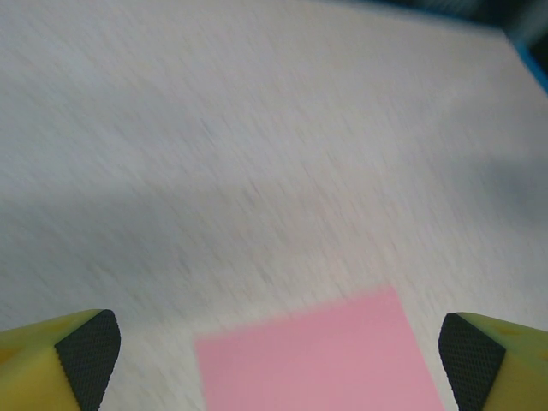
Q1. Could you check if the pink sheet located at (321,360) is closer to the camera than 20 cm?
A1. nope

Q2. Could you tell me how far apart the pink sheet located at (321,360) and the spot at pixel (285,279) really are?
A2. 6.9 cm

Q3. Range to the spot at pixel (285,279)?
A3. 28.3 cm

